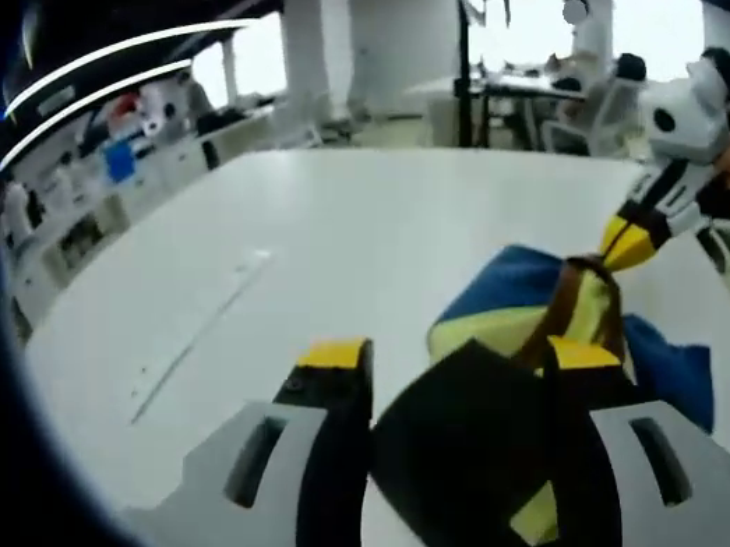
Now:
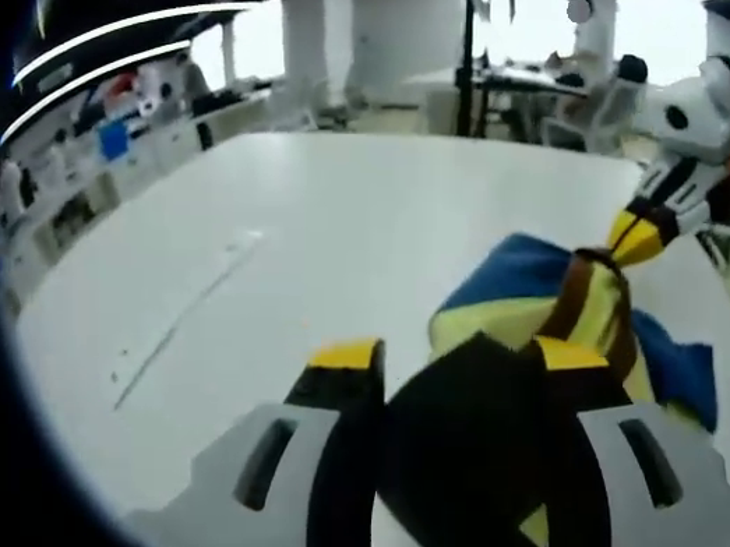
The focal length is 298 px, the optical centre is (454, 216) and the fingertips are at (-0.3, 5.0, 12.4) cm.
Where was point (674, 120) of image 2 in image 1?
[662, 123]
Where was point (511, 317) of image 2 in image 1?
[504, 326]
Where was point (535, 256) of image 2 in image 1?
[529, 266]
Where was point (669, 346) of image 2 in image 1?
[664, 349]
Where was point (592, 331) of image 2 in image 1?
[581, 339]
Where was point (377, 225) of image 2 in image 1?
[380, 240]
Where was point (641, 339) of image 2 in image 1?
[631, 344]
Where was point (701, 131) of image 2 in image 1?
[688, 133]
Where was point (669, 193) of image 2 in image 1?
[660, 196]
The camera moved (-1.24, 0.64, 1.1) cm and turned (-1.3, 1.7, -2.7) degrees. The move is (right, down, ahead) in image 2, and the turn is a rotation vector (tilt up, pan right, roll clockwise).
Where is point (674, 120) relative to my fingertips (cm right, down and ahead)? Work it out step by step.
Same point in image 1: (662, 123)
Lens distortion: too large to triangulate
Depth ≈ 18.5 cm
Right of the camera ≈ 18.1 cm
Down from the camera ≈ -7.9 cm
From the fingertips = (right, down, depth) - fingertips = (18.1, -7.9, 18.5) - (-0.3, 5.0, 12.4) = (18.4, -12.9, 6.1) cm
If I closed now, would that point be between the fingertips? no
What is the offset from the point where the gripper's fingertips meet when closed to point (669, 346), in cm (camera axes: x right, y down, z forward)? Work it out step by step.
Same point in image 1: (664, 349)
Lens distortion: too large to triangulate
Depth ≈ 15.3 cm
Right of the camera ≈ 15.1 cm
Down from the camera ≈ 9.2 cm
From the fingertips = (right, down, depth) - fingertips = (15.1, 9.2, 15.3) - (-0.3, 5.0, 12.4) = (15.4, 4.2, 2.9) cm
If I closed now, would that point be between the fingertips? no
